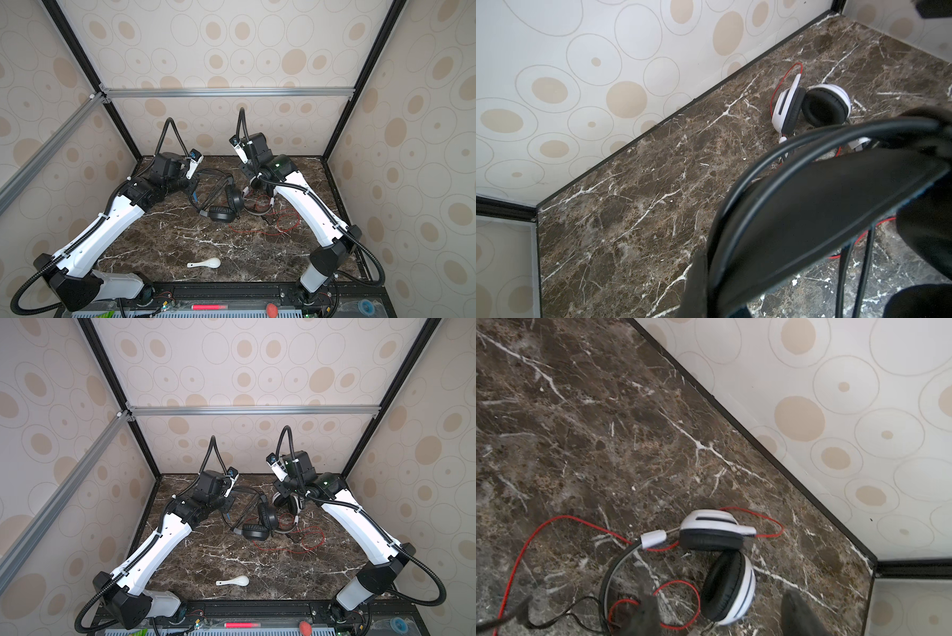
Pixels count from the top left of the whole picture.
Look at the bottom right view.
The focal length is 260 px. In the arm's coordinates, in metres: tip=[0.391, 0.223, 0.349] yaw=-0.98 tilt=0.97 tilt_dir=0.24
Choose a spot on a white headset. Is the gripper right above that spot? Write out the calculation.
White headset: at (728, 591)
Spot straight below the gripper: (614, 588)
Offset right in the image ≈ 0.133 m
Offset up in the image ≈ -0.003 m
Image right, in the arm's axes = (cos(yaw), sin(yaw)) = (cos(-0.98), sin(-0.98)) = (0.557, -0.830)
Image up, in the arm's axes = (-sin(yaw), cos(yaw)) = (0.830, 0.557)
Move = offset right · image right + offset up · image up = 0.133 · (0.557, -0.830) + (-0.003) · (0.830, 0.557) = (0.072, -0.112) m
New position = tip + move = (0.391, 0.223) + (0.072, -0.112) = (0.463, 0.111) m
Length of the move = √(0.072² + (-0.112)²) = 0.133 m
Lined up (within 0.02 m)? 0.133 ≥ 0.02, so no
